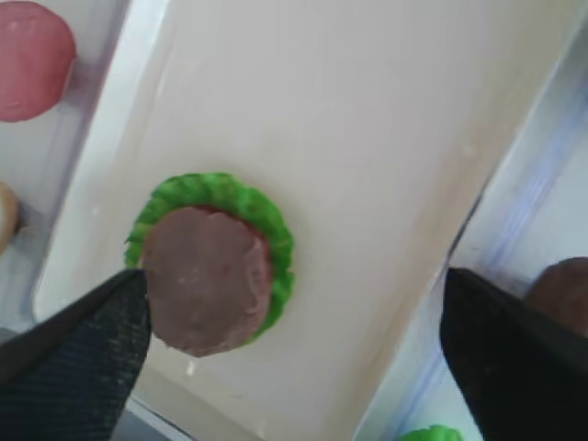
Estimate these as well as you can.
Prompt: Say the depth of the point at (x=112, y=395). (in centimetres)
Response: roughly 10.1 centimetres

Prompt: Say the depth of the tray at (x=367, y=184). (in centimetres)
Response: roughly 27.7 centimetres

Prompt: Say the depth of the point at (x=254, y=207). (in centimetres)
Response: roughly 27.9 centimetres

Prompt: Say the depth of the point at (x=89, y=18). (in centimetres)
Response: roughly 33.1 centimetres

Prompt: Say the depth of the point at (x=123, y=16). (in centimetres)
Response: roughly 31.0 centimetres

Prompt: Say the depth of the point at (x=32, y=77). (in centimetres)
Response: roughly 30.8 centimetres

